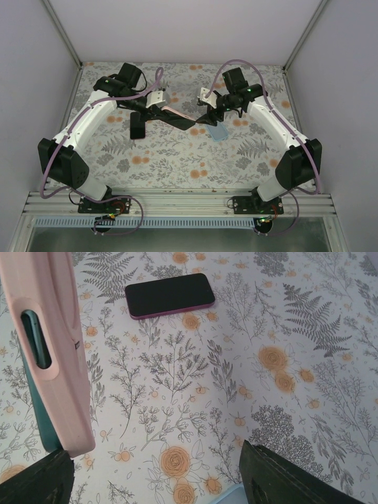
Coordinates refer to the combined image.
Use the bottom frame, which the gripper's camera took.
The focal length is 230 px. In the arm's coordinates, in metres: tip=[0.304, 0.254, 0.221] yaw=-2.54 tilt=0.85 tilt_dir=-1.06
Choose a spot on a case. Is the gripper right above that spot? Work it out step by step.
Case: at (47, 346)
Spot straight below the gripper: (147, 470)
Gap right in the image ≈ -0.043 m
Gap up in the image ≈ 0.034 m
Image right, in the arm's axes = (cos(yaw), sin(yaw)) = (cos(-2.54), sin(-2.54)) = (-0.824, -0.566)
Image up, in the arm's axes = (-sin(yaw), cos(yaw)) = (0.566, -0.824)
Move = gap right × image right + gap up × image up = -0.043 × (-0.824, -0.566) + 0.034 × (0.566, -0.824) = (0.055, -0.004) m
Goal = tip + move = (0.304, 0.254) + (0.055, -0.004) = (0.359, 0.250) m
Length of the move = √(0.055² + (-0.004)²) = 0.055 m
Lined up (within 0.02 m)? 0.055 ≥ 0.02, so no
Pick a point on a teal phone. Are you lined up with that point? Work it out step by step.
Teal phone: at (44, 425)
Spot straight below the gripper: (147, 470)
Gap right in the image ≈ -0.050 m
Gap up in the image ≈ 0.012 m
Image right, in the arm's axes = (cos(yaw), sin(yaw)) = (cos(-2.54), sin(-2.54)) = (-0.824, -0.566)
Image up, in the arm's axes = (-sin(yaw), cos(yaw)) = (0.566, -0.824)
Move = gap right × image right + gap up × image up = -0.050 × (-0.824, -0.566) + 0.012 × (0.566, -0.824) = (0.048, 0.018) m
Goal = tip + move = (0.304, 0.254) + (0.048, 0.018) = (0.352, 0.272) m
Length of the move = √(0.048² + 0.018²) = 0.051 m
Lined up (within 0.02 m)? 0.051 ≥ 0.02, so no
